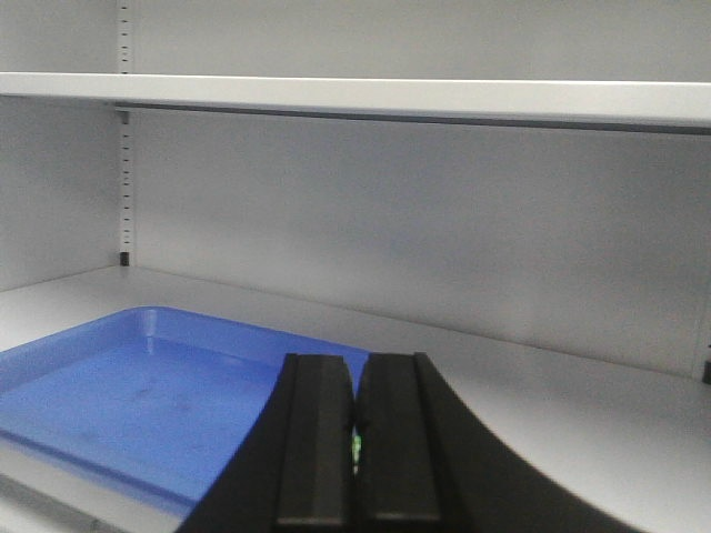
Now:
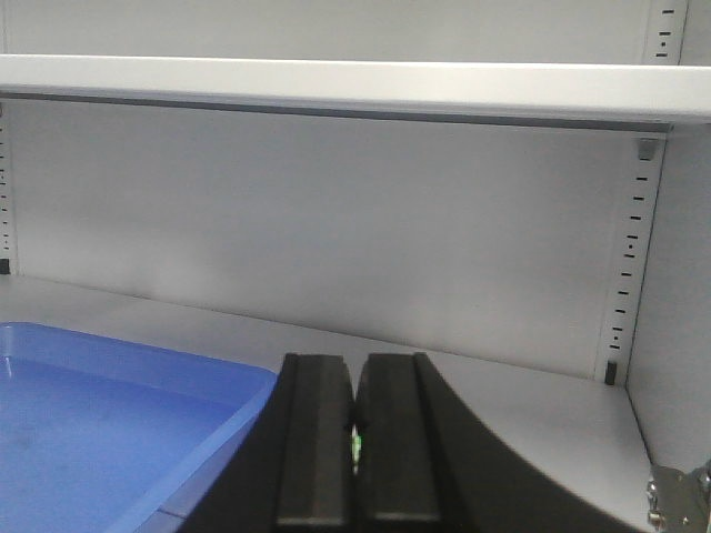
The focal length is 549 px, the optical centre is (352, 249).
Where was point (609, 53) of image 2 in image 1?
[710, 62]
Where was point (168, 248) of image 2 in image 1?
[273, 244]
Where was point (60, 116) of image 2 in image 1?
[179, 123]
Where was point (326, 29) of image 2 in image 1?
[428, 42]
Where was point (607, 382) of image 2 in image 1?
[705, 381]
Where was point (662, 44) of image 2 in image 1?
out of view
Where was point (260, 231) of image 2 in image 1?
[359, 229]
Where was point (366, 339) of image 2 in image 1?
[457, 332]
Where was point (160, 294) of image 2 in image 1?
[264, 286]
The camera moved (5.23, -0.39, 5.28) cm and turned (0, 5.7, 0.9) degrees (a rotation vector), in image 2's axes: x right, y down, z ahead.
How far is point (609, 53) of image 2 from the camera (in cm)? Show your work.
Same point in image 1: (710, 62)
Lens distortion: small
Without the rotation = (710, 62) rotated by (0, -5.7, -0.9) degrees = (634, 68)
Parallax in x = 634 − 609 = 25 px
Pixels from centre = 634 − 352 = 282 px
Depth = (focal length × move right − pixels from centre × move ahead) ÷ parallax = (549 × 5.23 − 282 × 5.28) ÷ 25 = (2871.27 − 1488.96) ÷ 25 = 1382.31 ÷ 25 = 55.3 cm
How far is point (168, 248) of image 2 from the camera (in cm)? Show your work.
Same point in image 1: (273, 244)
Lens distortion: small
Without the rotation = (273, 244) rotated by (0, -5.7, -0.9) degrees = (216, 246)
Parallax in x = 216 − 168 = 48 px
Pixels from centre = 216 − 352 = -136 px
Depth = (focal length × move right − pixels from centre × move ahead) ÷ parallax = (549 × 5.23 − (-136) × 5.28) ÷ 48 = (2871.27 − (-718.08)) ÷ 48 = 3589.35 ÷ 48 = 74.8 cm
